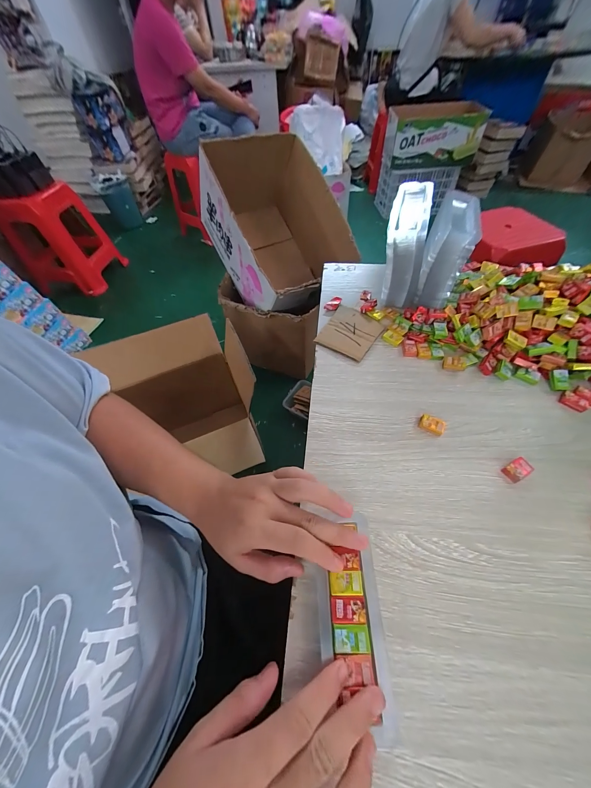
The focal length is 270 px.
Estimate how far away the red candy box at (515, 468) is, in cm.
28.6
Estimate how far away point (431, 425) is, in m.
0.316
